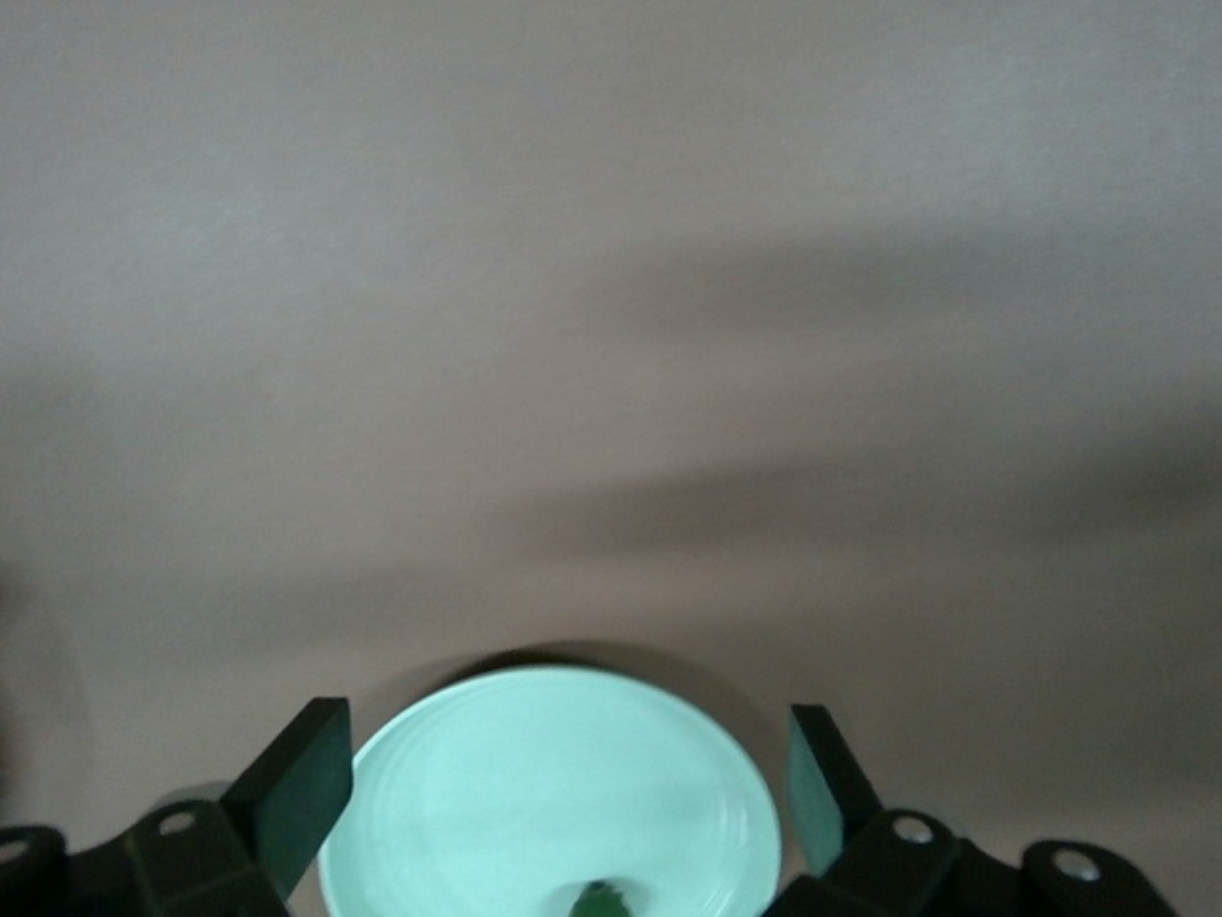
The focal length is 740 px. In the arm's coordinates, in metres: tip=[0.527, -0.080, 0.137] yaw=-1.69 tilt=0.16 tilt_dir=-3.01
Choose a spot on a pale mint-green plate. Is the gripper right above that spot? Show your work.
Pale mint-green plate: at (527, 784)
Going straight down, the gripper lands at: (578, 535)
Error right in the picture ≈ -0.027 m
Error up in the picture ≈ -0.119 m
Picture right, in the arm's axes = (cos(yaw), sin(yaw)) = (cos(-1.69), sin(-1.69)) = (-0.119, -0.993)
Picture up, in the arm's axes = (-sin(yaw), cos(yaw)) = (0.993, -0.119)
Move = error right * picture right + error up * picture up = -0.027 * (-0.119, -0.993) + (-0.119) * (0.993, -0.119) = (-0.115, 0.041) m
Target = tip + move = (0.527, -0.080) + (-0.115, 0.041) = (0.412, -0.039) m
Distance to move = sqrt((-0.115)^2 + 0.041^2) = 0.122 m
Lined up (within 0.02 m)? 0.122 >= 0.02, so no
